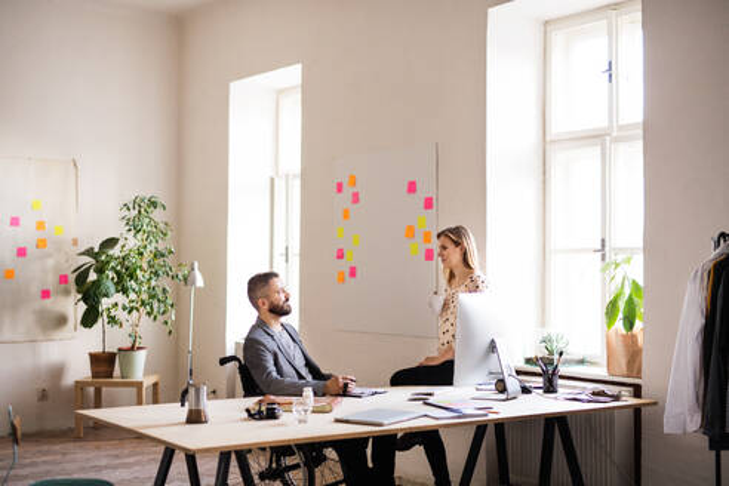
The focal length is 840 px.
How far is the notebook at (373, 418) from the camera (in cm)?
317.0
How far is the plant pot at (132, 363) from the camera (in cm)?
644.1
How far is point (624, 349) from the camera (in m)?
4.250
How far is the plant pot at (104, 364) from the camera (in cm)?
648.4
